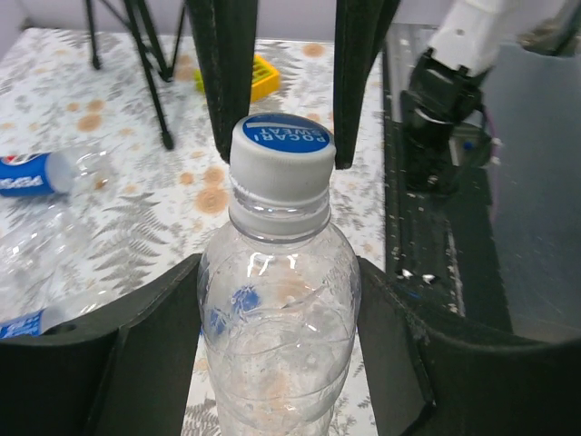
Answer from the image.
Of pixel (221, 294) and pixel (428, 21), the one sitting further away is pixel (428, 21).
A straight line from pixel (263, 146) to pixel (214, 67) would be 2.3 centimetres long.
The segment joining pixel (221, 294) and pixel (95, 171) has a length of 44.1 centimetres.
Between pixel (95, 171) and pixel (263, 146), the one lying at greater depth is pixel (95, 171).
